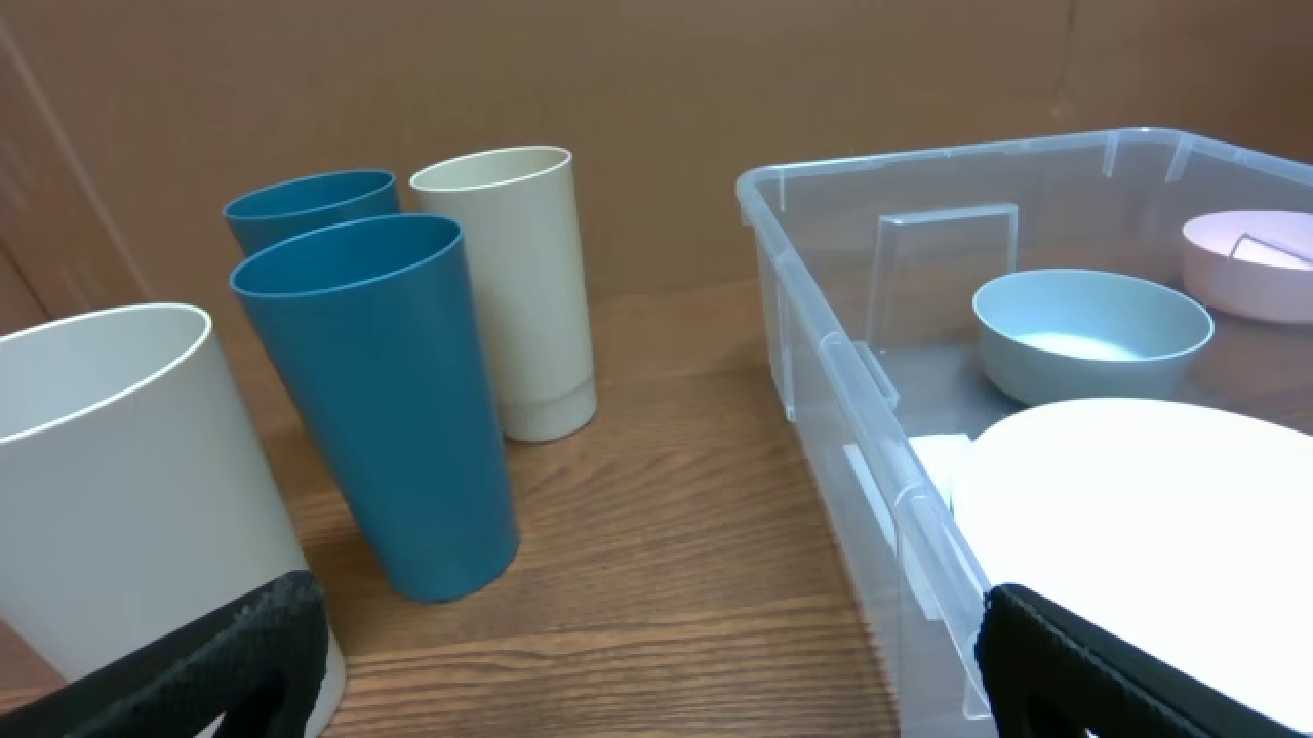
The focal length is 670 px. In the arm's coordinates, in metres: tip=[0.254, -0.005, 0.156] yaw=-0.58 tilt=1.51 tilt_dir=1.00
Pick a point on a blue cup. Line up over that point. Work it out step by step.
Blue cup: pixel (353, 294)
Spot straight below the gripper: below the picture
Error right in the picture ≈ -0.107 m
Error up in the picture ≈ 0.146 m
Picture right, in the arm's axes = (cos(yaw), sin(yaw)) = (cos(-0.58), sin(-0.58)) = (0.836, -0.548)
Picture up, in the arm's axes = (-sin(yaw), cos(yaw)) = (0.548, 0.836)
Move = error right · picture right + error up · picture up = -0.107 · (0.836, -0.548) + 0.146 · (0.548, 0.836) = (-0.009, 0.181) m
Goal = tip + move = (0.254, -0.005) + (-0.009, 0.181) = (0.245, 0.176) m
Distance to move = √((-0.009)² + 0.181²) = 0.181 m
Lined up to begin with (within 0.02 m)? 0.181 ≥ 0.02, so no
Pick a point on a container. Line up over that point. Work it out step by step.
Container: pixel (891, 228)
Spot straight below the gripper: below the picture
Error right in the picture ≈ 0.145 m
Error up in the picture ≈ 0.359 m
Picture right, in the arm's axes = (cos(yaw), sin(yaw)) = (cos(-0.58), sin(-0.58)) = (0.836, -0.548)
Picture up, in the arm's axes = (-sin(yaw), cos(yaw)) = (0.548, 0.836)
Move = error right · picture right + error up · picture up = 0.145 · (0.836, -0.548) + 0.359 · (0.548, 0.836) = (0.318, 0.221) m
Goal = tip + move = (0.254, -0.005) + (0.318, 0.221) = (0.572, 0.216) m
Distance to move = √(0.318² + 0.221²) = 0.387 m
Lined up to begin with (within 0.02 m)? 0.387 ≥ 0.02, so no
